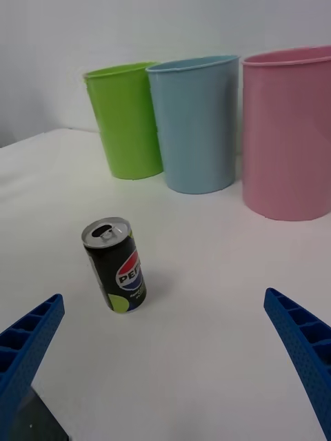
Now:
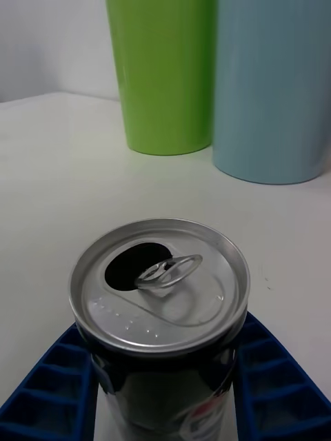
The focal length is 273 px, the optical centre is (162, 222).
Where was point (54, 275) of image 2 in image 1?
[69, 255]
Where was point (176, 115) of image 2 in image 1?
[138, 153]
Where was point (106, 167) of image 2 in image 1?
[96, 191]
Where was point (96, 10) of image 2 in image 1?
[82, 71]
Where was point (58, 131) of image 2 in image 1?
[61, 165]
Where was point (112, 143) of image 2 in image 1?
[100, 172]
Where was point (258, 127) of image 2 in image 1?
[182, 161]
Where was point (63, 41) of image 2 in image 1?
[58, 91]
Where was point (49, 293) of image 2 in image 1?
[68, 262]
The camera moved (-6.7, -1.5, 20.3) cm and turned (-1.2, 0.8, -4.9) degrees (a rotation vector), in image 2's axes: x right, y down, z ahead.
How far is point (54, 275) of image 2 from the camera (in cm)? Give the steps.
In image 1: (69, 255)
Lens distortion: small
With the camera's turn undone = (69, 255) rotated by (1.2, -0.8, 4.9) degrees = (63, 241)
Disparity in y = 241 - 275 = -34 px
Pixels from centre = 241 - 222 = 19 px
Depth = (focal length * move down - pixels from centre * move ahead) / disparity = (273 * (-1.5) - 19 * 20.3) / (-34) = (-409.5 - 385.7) / (-34) = -795.2 / (-34) = 23.4 cm
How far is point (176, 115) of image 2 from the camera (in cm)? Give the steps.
In image 1: (138, 153)
Lens distortion: small
With the camera's turn undone = (138, 153) rotated by (1.2, -0.8, 4.9) degrees = (140, 145)
Disparity in x = 140 - 176 = -36 px
Pixels from centre = 140 - 162 = -22 px
Depth = (focal length * move right - pixels from centre * move ahead) / disparity = (273 * (-6.7) - (-22) * 20.3) / (-36) = (-1829.1 - (-446.6)) / (-36) = -1382.5 / (-36) = 38.4 cm
